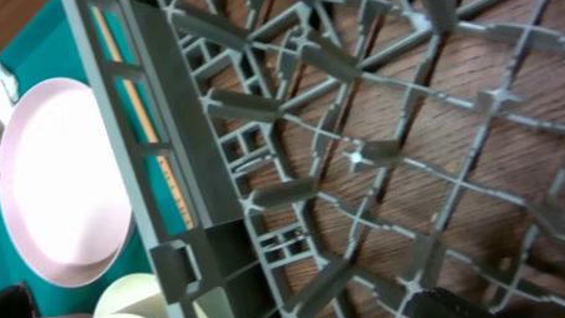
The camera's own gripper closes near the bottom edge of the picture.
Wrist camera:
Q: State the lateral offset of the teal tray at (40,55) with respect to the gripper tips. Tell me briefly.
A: Estimate: 18.4 centimeters to the left.
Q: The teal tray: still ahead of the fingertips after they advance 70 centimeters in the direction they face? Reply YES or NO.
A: NO
